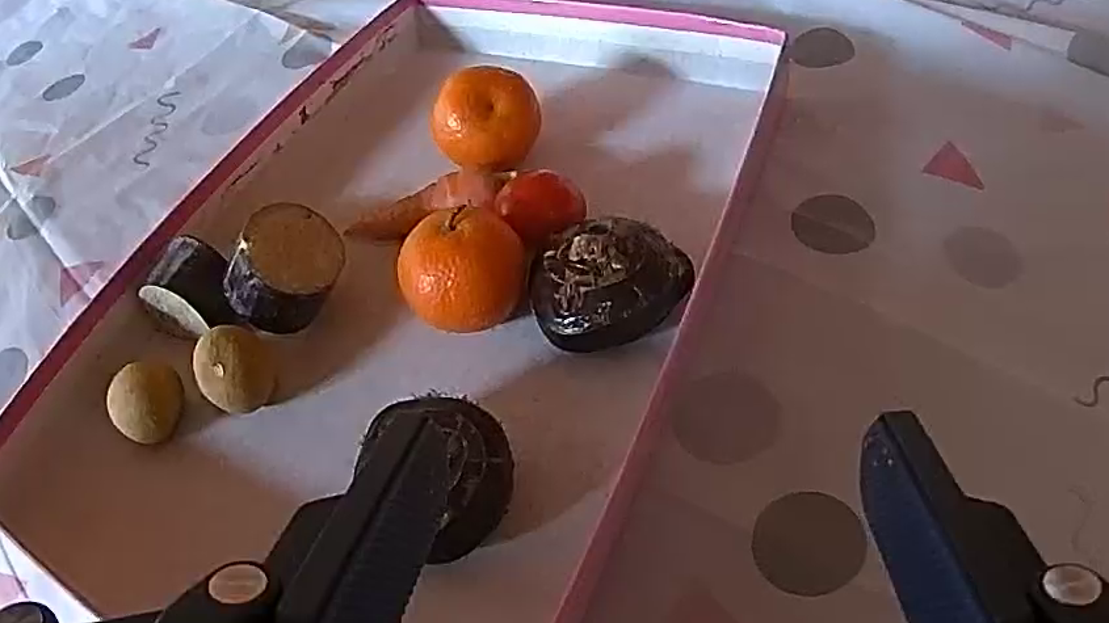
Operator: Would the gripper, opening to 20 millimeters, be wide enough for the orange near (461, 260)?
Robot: No.
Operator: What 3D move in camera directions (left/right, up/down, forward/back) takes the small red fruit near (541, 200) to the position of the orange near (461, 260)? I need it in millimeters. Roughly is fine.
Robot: Left: 19 millimeters, down: 18 millimeters and back: 32 millimeters.
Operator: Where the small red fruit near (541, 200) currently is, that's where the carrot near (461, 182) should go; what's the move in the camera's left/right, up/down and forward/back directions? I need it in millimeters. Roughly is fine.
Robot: Right: 30 millimeters, down: 6 millimeters and back: 12 millimeters.
